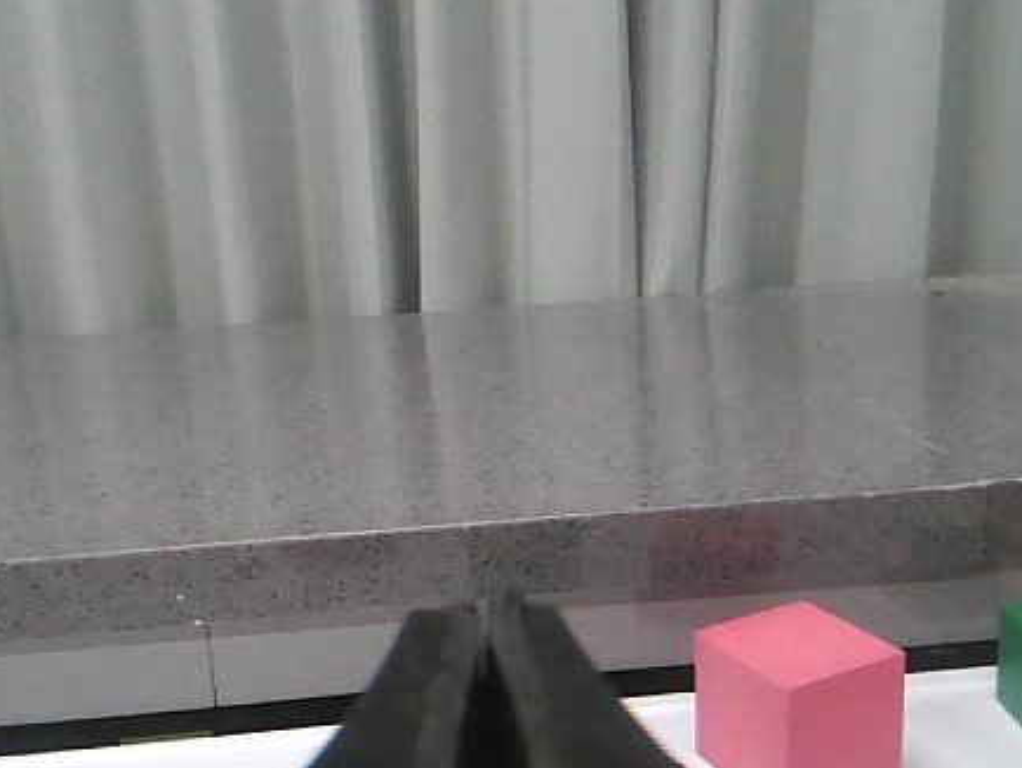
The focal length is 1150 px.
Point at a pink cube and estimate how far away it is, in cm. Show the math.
Position in the image: (799, 689)
Edges: (698, 710), (900, 710)
Apparent span = 900 - 698 = 202 px
Actual span ~ 8.2 cm
Distance from the camera = focal length * actual span / apparent span = 1150 * 8.2 / 202 = 46.7 cm
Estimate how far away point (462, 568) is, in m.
0.54
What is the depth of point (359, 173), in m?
1.12
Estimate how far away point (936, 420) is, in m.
0.65
